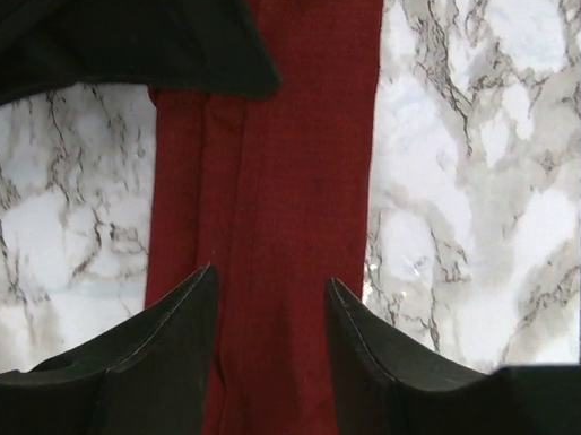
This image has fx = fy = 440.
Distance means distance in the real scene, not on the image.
Question: distance pixel (266, 123) and pixel (57, 233)
Answer: That's roughly 10.3 cm.

Question: What's the depth to pixel (57, 233)?
Answer: 19.2 cm or so.

Question: How far from pixel (456, 332) is pixel (563, 260)?
Answer: My estimate is 6.6 cm.

Question: So how far away from us is pixel (563, 260) in this picture?
Answer: About 22.2 cm from the camera.

Question: Tell me how far it is between pixel (284, 217) and pixel (554, 45).
Answer: Roughly 15.8 cm.

Question: Depth of pixel (266, 123) from the viewer?
Answer: Its depth is about 19.1 cm.

Question: depth check: pixel (1, 168) vs pixel (554, 45), which is farther
Answer: Farther: pixel (554, 45)

Question: In this picture, how far from the camera is pixel (456, 332)?
Answer: Approximately 21.6 cm.

